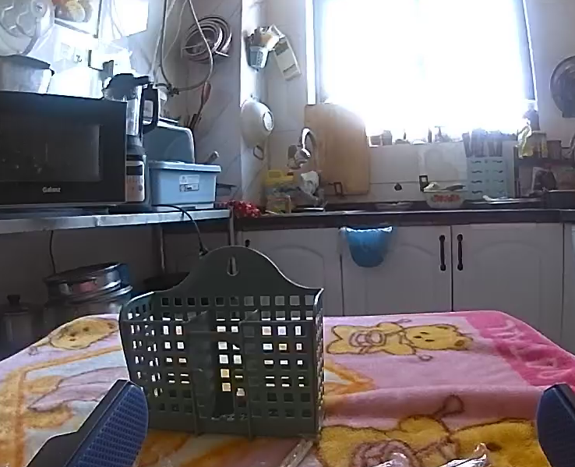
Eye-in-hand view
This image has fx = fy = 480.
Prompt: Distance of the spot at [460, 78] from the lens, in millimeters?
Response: Estimated at 2207 mm.

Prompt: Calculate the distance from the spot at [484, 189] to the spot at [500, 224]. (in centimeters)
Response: About 53.9 cm.

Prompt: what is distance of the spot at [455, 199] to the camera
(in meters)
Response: That's 1.947 m.

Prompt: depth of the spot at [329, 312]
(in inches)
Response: Its depth is about 71.3 in.

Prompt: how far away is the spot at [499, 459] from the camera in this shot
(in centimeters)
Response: 31.1 cm.

